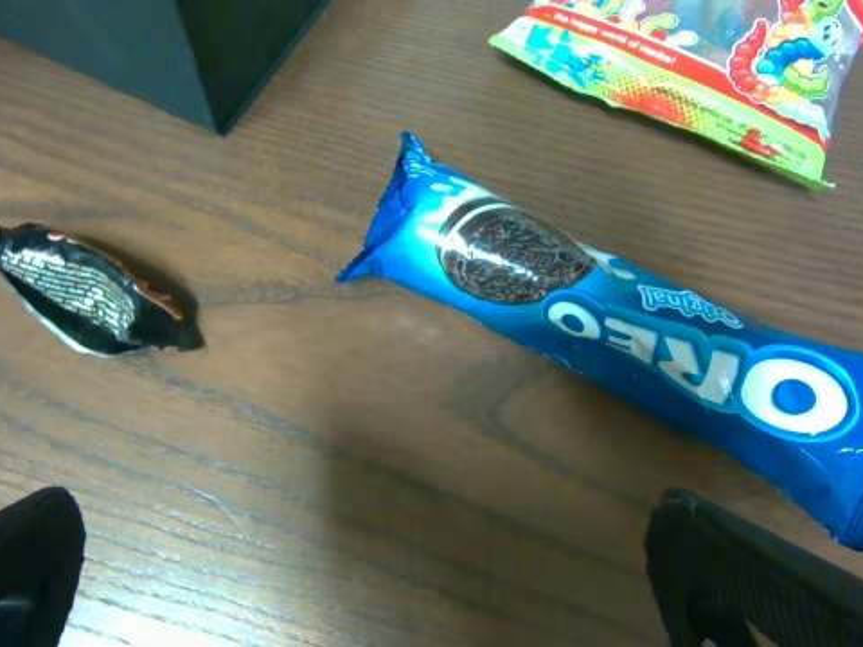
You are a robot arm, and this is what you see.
In an upside-down mirrored copy of this picture, flipped only top to bottom, which half holds the blue Oreo pack: left or right?
1. left
2. right
Answer:
2.
A card covers exactly one half of the image, left or right. Which half must it be if the blue Oreo pack is showing?
1. right
2. left
Answer:
2.
